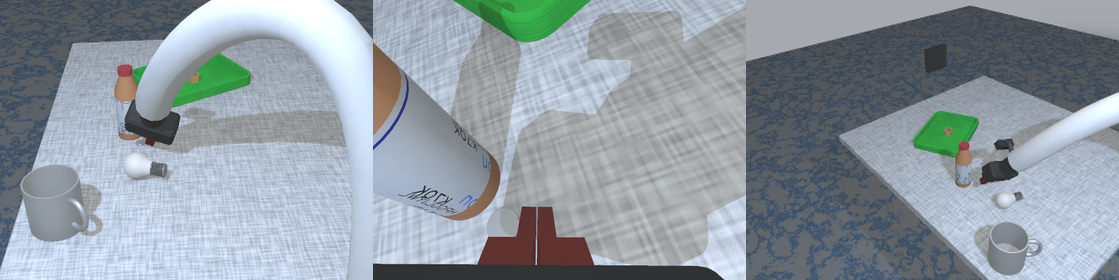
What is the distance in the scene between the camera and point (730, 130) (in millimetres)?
153

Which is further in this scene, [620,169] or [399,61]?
[399,61]

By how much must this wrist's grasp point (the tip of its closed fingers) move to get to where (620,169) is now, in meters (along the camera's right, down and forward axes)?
(0.049, -0.028, 0.012)

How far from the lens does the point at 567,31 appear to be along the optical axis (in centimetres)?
21.9

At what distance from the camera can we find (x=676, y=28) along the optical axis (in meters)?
0.20

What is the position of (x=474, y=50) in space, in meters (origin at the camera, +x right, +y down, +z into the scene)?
(-0.078, -0.083, 0.233)

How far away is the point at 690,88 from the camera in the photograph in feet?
0.56

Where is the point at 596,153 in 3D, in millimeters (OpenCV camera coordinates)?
(23, 9, 162)

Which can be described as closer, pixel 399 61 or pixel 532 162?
pixel 532 162

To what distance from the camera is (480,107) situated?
200 millimetres

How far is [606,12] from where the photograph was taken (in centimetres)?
21.9

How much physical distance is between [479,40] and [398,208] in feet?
0.53

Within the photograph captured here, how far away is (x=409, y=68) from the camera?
242 millimetres

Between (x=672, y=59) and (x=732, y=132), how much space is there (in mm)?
63

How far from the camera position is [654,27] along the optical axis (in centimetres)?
20.1

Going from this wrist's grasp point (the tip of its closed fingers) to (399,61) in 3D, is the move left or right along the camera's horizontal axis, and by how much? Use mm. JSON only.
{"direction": "left", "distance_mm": 149}

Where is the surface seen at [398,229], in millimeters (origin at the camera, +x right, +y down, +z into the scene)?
(-107, 60, 165)

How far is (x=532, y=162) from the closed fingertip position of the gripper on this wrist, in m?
0.04

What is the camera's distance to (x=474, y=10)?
252mm

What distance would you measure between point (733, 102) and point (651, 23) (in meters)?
0.09

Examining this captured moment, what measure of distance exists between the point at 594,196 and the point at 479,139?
9.3 centimetres

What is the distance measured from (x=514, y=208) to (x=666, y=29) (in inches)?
6.63

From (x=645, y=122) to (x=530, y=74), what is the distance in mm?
96
